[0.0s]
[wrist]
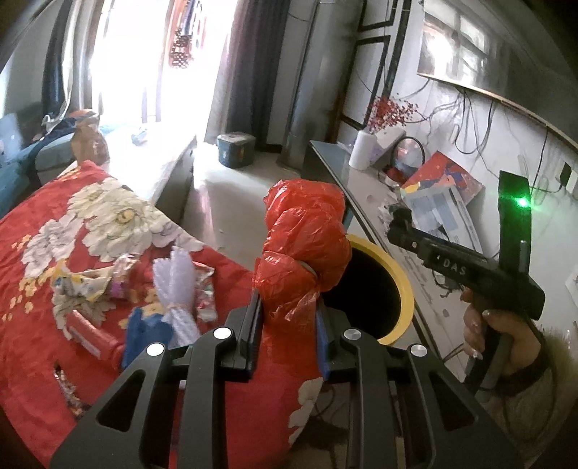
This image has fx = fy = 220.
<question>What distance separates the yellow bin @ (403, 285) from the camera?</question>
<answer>0.39 m.</answer>
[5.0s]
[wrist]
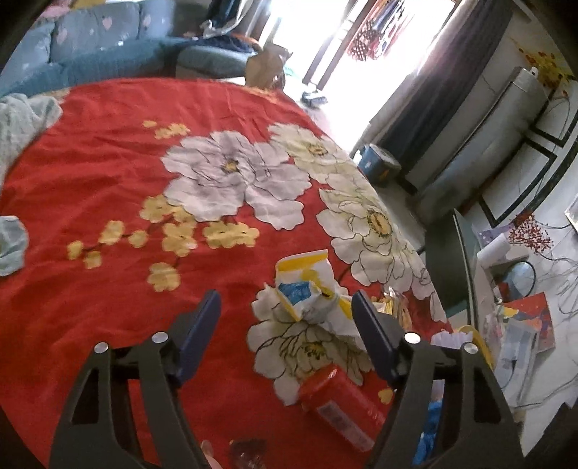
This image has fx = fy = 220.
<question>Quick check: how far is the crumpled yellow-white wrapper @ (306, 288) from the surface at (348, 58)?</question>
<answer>2.98 m.</answer>
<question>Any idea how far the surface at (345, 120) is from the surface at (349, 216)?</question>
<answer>1.10 m.</answer>
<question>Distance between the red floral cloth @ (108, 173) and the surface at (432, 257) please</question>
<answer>1.33 m.</answer>
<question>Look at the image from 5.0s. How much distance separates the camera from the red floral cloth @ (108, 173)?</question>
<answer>0.15 m.</answer>
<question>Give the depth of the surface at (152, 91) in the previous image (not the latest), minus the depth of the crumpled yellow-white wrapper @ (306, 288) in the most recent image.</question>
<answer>1.48 m.</answer>
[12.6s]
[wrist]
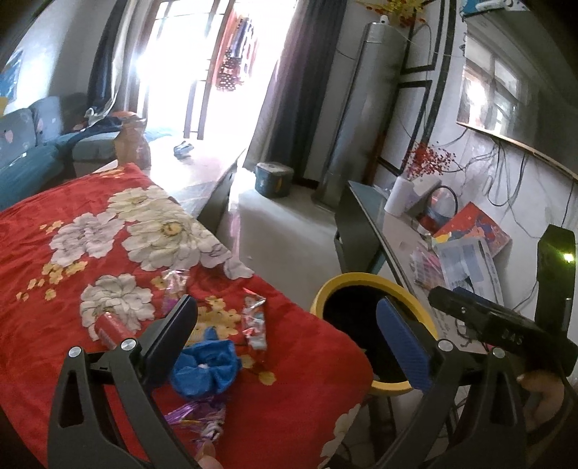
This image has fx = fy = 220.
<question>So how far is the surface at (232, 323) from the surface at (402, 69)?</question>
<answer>2.24 m.</answer>
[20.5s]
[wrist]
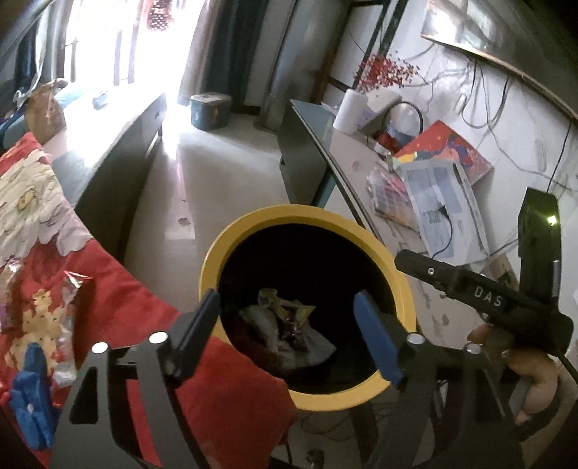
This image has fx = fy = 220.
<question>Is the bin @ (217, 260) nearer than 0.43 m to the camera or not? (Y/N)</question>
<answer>Y.</answer>
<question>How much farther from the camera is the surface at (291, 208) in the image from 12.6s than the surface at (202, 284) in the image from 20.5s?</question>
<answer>1.61 m.</answer>
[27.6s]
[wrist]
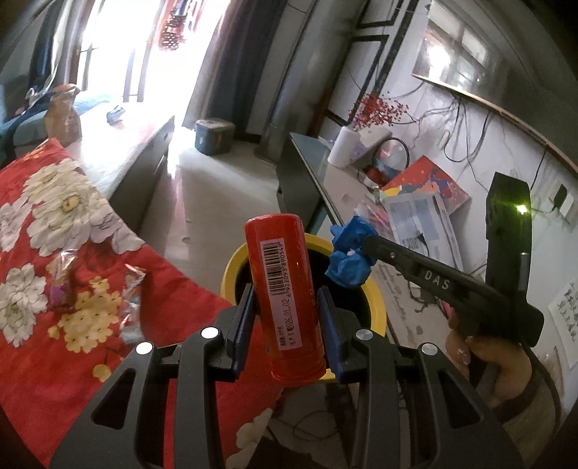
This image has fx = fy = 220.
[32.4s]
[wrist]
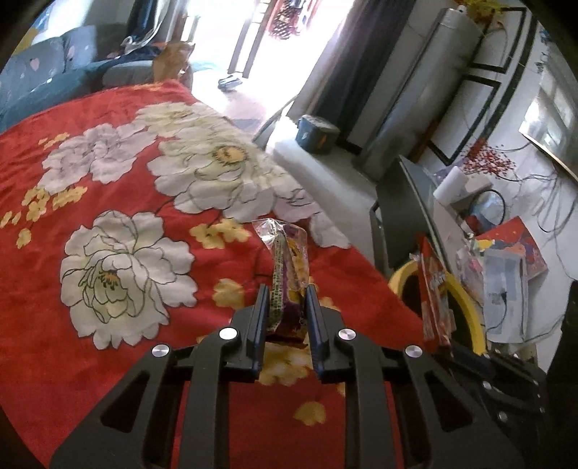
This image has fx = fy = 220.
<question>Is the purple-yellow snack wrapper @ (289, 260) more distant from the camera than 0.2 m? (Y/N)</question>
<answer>N.</answer>
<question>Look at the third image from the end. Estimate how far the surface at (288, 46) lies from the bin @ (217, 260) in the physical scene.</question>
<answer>1.66 m.</answer>
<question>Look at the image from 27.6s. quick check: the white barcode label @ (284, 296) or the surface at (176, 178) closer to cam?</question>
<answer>The white barcode label @ (284, 296).</answer>
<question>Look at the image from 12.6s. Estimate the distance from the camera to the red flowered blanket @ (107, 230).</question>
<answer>0.29 m.</answer>
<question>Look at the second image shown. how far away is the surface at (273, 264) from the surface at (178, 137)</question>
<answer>0.19 m.</answer>
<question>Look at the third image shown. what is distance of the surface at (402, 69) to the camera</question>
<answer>1.36 m.</answer>
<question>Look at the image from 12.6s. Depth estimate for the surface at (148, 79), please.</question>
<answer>1.69 m.</answer>
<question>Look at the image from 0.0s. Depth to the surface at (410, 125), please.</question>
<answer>0.91 m.</answer>
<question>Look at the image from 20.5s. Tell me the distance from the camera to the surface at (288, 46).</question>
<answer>1.15 m.</answer>
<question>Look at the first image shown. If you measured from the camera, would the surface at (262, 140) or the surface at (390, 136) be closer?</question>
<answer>The surface at (390, 136).</answer>
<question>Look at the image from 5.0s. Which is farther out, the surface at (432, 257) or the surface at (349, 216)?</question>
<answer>The surface at (432, 257).</answer>
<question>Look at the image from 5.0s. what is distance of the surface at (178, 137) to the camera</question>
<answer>0.22 m.</answer>
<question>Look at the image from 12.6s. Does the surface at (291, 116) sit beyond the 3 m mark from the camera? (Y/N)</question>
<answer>N.</answer>
